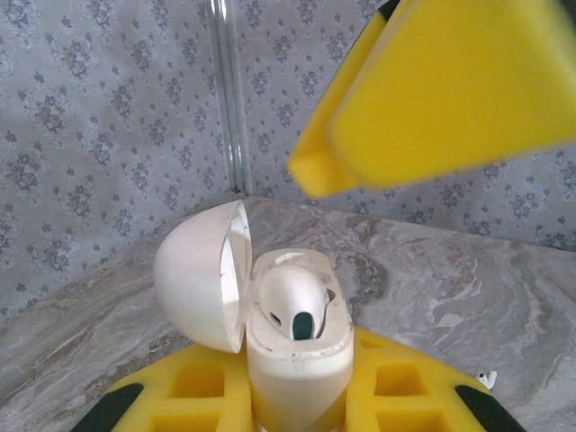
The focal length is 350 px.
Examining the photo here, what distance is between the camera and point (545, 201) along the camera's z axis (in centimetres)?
57.4

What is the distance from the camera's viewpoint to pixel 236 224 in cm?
6.5

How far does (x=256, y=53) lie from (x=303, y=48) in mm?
106

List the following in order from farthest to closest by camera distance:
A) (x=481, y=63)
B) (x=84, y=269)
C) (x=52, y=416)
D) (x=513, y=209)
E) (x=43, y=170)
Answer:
(x=513, y=209)
(x=84, y=269)
(x=43, y=170)
(x=52, y=416)
(x=481, y=63)

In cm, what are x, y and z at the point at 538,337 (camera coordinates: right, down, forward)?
(28.1, 13.6, 38.9)

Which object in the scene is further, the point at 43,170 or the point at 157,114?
the point at 157,114

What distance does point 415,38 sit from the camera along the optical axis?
0.144 feet

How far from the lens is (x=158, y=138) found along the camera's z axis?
63.8cm

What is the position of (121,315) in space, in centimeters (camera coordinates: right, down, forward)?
(-20.8, 12.6, 44.4)

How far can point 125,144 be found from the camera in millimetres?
582

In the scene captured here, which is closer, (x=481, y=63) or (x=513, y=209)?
(x=481, y=63)

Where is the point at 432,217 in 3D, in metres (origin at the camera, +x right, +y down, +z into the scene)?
(0.280, 0.002, 0.674)

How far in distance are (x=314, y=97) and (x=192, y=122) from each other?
24.7cm

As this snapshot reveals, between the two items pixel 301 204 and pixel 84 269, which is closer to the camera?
pixel 84 269

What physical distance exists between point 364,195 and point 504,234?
25.9 centimetres

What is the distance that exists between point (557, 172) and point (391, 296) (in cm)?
34.9

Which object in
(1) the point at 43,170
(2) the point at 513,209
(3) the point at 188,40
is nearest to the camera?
(1) the point at 43,170

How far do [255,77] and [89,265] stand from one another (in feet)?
1.55

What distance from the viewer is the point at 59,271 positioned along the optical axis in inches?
20.28

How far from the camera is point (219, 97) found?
2.475ft

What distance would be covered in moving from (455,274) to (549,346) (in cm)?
14.0

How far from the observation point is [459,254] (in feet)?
1.78

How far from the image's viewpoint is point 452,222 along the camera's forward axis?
2.162ft
